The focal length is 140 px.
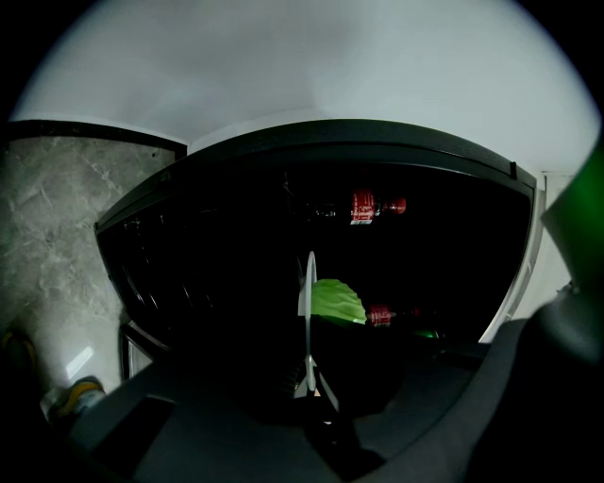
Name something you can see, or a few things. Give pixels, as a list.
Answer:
- open fridge (216, 245)

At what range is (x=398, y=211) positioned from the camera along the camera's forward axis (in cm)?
18.3
